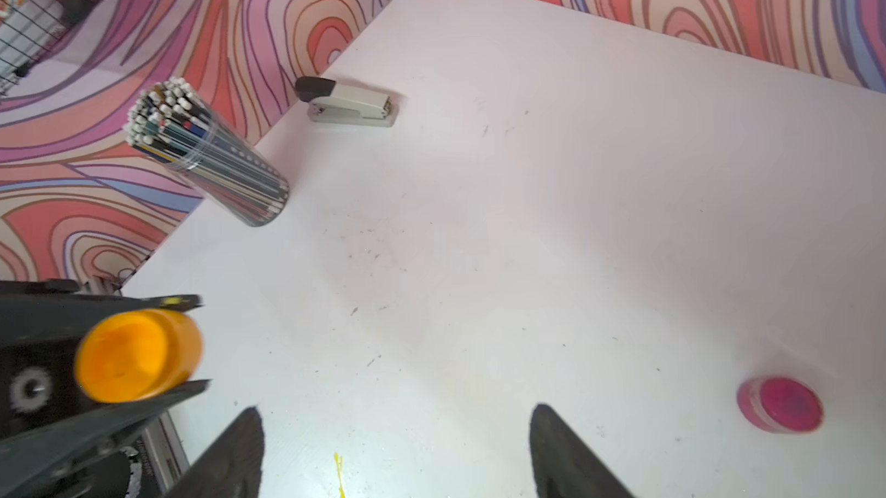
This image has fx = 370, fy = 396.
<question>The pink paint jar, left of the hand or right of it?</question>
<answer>right</answer>
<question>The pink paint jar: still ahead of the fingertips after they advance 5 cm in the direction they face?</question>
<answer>yes</answer>
